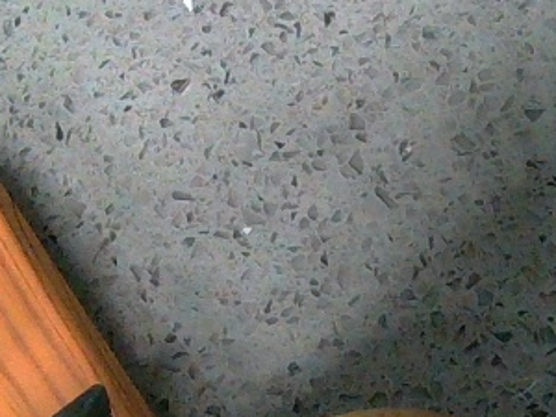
<question>Tell me how far into the scene the spot at pixel (234, 143) sits, measured from the camera.</question>
<answer>Roughly 0.134 m.</answer>
<question>Tell me how far into the scene the spot at pixel (254, 97) sits, measured from the camera.</question>
<answer>Roughly 0.134 m.</answer>
<question>Tell me how far into the scene the spot at pixel (475, 21) sits, measured from the camera.</question>
<answer>Roughly 0.120 m.</answer>
<question>Tell me how far into the scene the spot at pixel (17, 156) sits, measured from the camera.</question>
<answer>Roughly 0.153 m.</answer>
<question>Tell me how far into the scene the spot at pixel (115, 149) sits, measured from the camera.</question>
<answer>Roughly 0.144 m.</answer>
<question>Tell me how far into the scene the spot at pixel (479, 367) sits, measured from the camera.</question>
<answer>Roughly 0.111 m.</answer>
<question>From this vantage point, how far off is the spot at pixel (123, 84)?</question>
<answer>Roughly 0.146 m.</answer>
